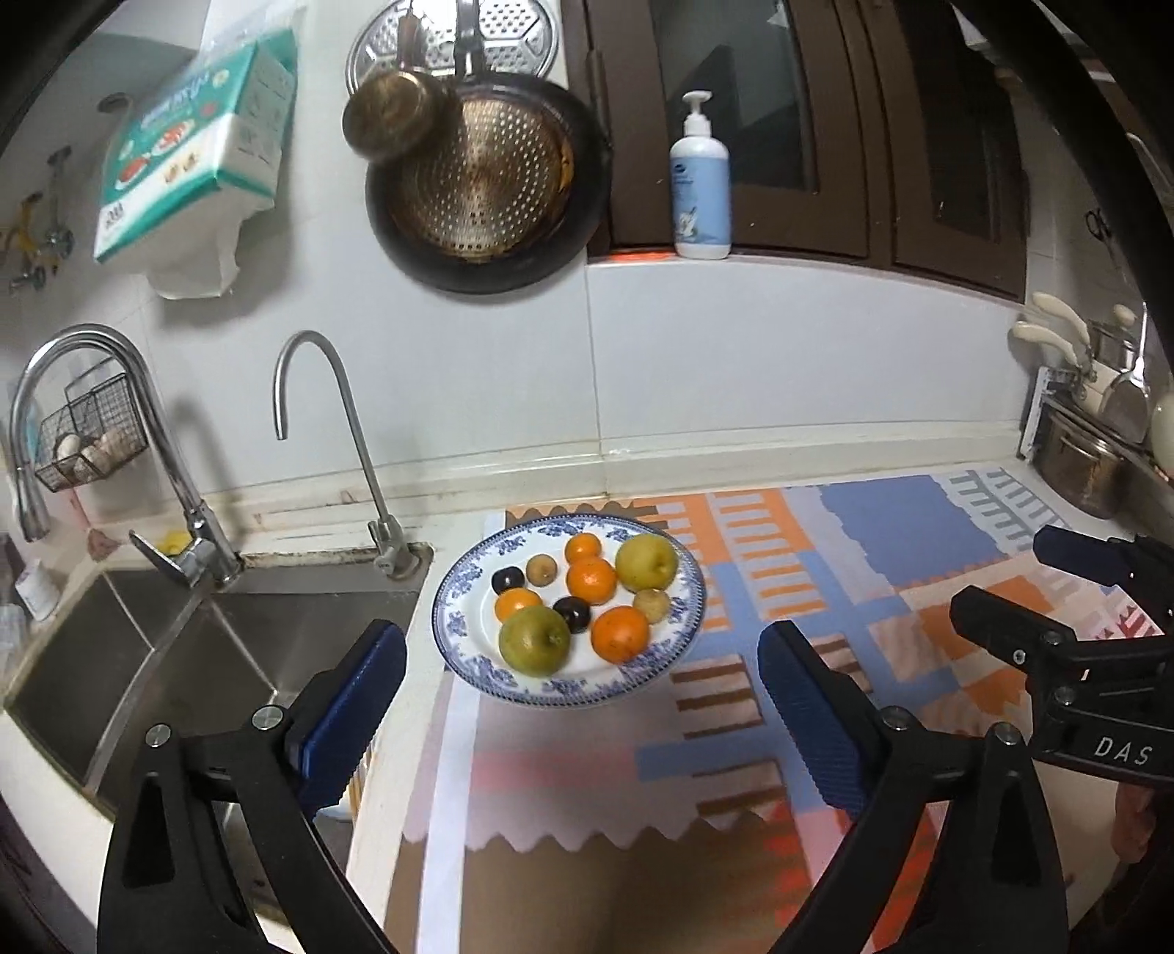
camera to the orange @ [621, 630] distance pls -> 29.1 cm
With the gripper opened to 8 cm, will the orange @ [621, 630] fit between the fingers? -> yes
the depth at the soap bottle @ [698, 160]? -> 33.2 cm
